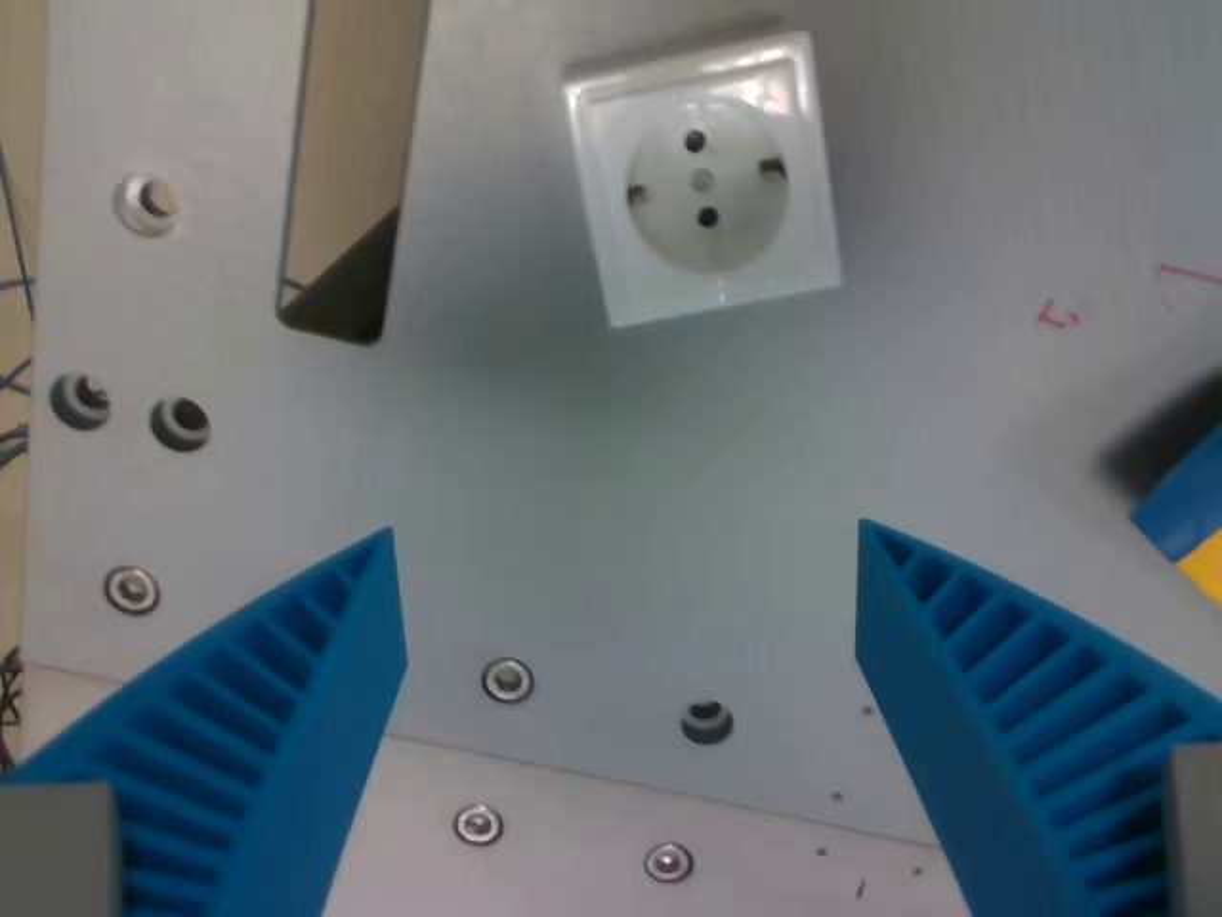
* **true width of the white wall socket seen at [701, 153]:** 60 millimeters.
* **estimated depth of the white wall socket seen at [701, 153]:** 295 millimeters.
